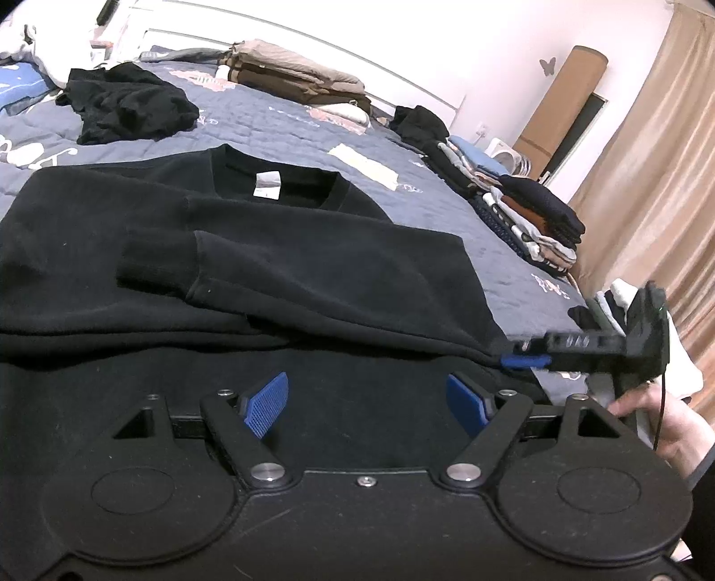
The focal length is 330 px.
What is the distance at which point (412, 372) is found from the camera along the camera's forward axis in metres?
0.283

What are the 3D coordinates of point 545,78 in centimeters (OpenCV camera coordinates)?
(121.7, -148.2, 167.3)

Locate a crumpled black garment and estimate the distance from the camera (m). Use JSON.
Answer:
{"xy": [130, 107], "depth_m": 0.336}

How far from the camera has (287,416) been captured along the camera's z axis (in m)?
0.194

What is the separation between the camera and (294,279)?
10.07 inches

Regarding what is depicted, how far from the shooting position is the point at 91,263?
0.179 metres

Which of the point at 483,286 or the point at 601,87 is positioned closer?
the point at 483,286

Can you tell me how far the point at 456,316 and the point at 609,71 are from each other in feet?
7.397

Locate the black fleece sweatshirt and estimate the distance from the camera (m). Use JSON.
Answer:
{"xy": [267, 267], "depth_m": 0.245}

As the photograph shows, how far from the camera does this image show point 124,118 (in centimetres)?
34.3

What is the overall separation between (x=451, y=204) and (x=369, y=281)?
67.6cm

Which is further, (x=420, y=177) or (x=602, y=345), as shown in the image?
(x=420, y=177)

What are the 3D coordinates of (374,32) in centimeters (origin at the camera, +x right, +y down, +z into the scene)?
(3.6, -130.0, 127.3)

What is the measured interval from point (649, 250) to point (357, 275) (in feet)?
5.087

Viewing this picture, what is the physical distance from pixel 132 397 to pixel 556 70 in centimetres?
264.1

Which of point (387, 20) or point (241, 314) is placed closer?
point (241, 314)

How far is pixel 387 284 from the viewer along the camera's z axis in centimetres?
33.5

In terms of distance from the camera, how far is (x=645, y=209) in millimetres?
1150

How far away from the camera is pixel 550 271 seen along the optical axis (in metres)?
0.898
